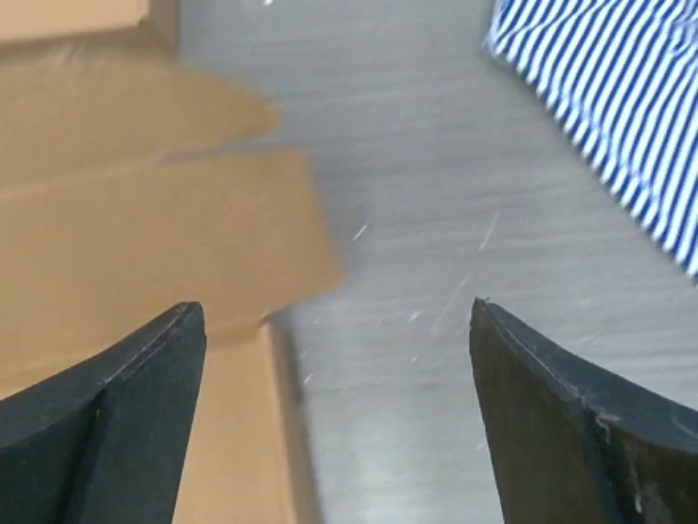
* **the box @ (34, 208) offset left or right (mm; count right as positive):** -115
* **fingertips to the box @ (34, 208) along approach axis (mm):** 78
